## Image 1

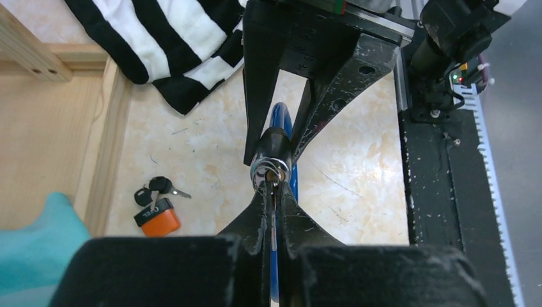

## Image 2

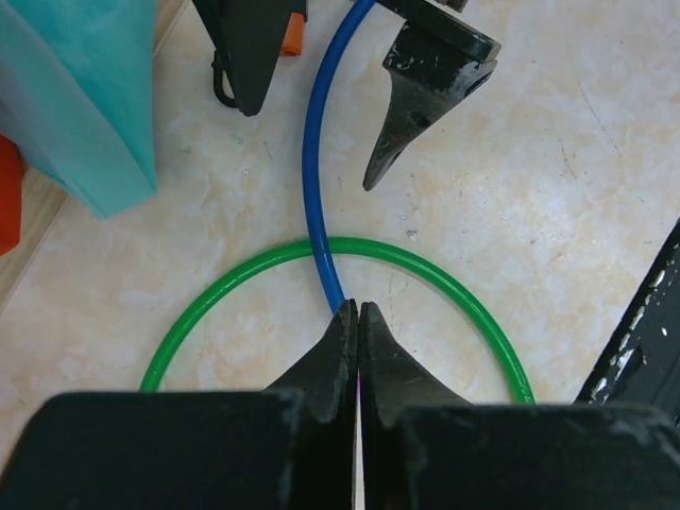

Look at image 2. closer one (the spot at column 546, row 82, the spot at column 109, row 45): The spot at column 109, row 45.
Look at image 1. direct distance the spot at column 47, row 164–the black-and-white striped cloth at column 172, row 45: 24.8 cm.
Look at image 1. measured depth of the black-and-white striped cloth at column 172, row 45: 43.0 cm.
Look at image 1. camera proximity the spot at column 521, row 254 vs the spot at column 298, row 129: The spot at column 298, row 129.
